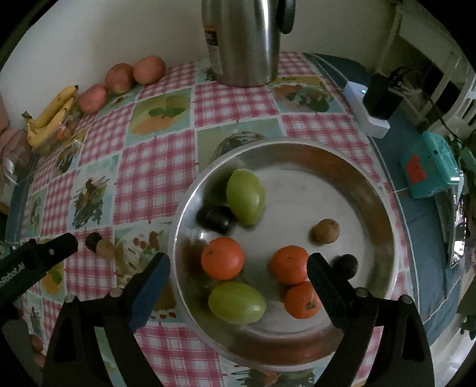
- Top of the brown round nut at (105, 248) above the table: 2.0 cm
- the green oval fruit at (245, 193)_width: 3.6 cm
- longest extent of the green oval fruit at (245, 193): 5.3 cm
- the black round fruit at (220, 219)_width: 2.8 cm
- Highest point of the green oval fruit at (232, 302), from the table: 3.4 cm
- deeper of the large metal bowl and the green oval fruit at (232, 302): the large metal bowl
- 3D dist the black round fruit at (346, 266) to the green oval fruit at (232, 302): 11.2 cm
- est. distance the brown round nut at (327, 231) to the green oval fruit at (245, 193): 8.5 cm
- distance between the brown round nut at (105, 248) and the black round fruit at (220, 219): 14.6 cm
